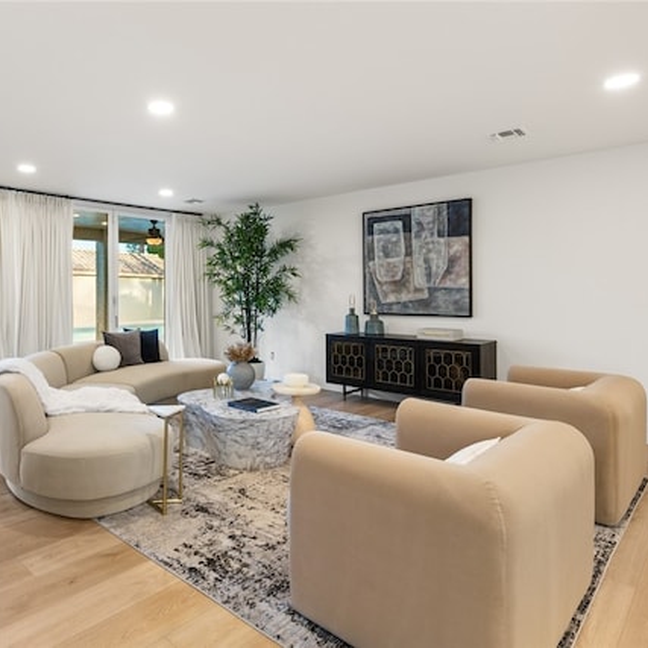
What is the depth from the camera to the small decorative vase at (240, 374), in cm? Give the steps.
Edge pixels: (226, 373), (255, 373)
True size across the view ≈ 25.0 cm
Size in the image = 255 − 226 = 29 px
Focal length ≈ 480 px
Distance = focal length × true size / size in the image = 480 × 25.0 / 29 = 413.8 cm
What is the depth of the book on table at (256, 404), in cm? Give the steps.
Edge pixels: (230, 400), (274, 409)
True size across the view ≈ 33.1 cm
Size in the image = √((274 − 230)² + (409 − 400)²) = 45 px
Distance = focal length × true size / size in the image = 480 × 33.1 / 45 = 353.1 cm
